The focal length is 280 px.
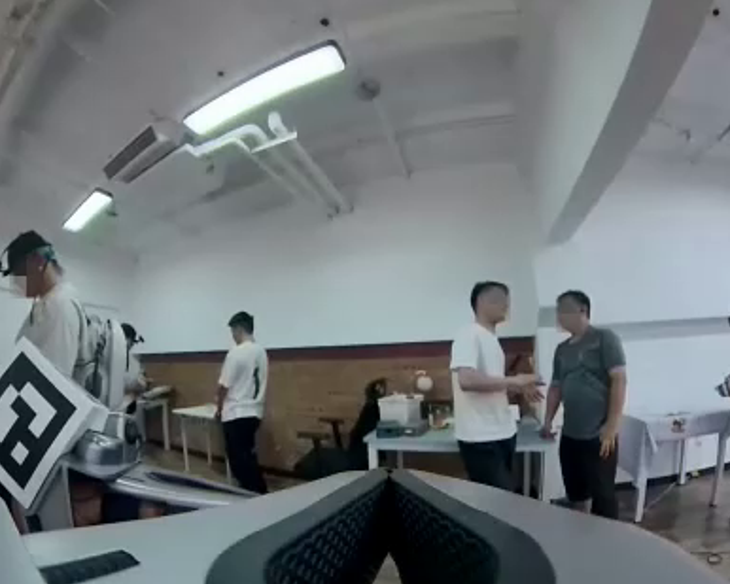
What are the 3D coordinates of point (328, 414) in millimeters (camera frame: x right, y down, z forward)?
(-374, 1188, 2607)

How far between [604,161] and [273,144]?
194.0 centimetres

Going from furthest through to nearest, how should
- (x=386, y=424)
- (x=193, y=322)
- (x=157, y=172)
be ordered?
1. (x=193, y=322)
2. (x=157, y=172)
3. (x=386, y=424)

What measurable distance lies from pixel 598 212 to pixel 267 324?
332.4 centimetres

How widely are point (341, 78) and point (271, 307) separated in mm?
2161

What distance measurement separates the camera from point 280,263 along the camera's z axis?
3.001 meters

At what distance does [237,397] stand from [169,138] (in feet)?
6.295

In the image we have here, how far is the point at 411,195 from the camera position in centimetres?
268.1

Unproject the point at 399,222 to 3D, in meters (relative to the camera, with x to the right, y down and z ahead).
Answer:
(0.323, -0.663, 2.659)

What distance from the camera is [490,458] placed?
3.873ft

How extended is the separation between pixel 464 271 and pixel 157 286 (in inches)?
158.61

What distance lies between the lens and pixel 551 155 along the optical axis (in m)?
1.527

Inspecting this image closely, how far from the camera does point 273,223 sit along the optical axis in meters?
3.141

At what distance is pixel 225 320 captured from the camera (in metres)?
3.116

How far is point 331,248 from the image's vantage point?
9.296 feet

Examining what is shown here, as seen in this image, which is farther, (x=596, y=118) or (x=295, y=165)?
(x=295, y=165)

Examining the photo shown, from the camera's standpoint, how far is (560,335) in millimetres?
1918

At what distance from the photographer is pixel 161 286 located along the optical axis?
3639mm

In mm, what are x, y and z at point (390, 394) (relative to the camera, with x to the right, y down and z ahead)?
(224, 920, 2448)

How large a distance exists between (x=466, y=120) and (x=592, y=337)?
74.87 inches

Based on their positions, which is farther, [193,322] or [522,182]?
[193,322]

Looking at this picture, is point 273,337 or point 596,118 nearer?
point 596,118

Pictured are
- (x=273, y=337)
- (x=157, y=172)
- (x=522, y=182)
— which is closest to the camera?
(x=157, y=172)
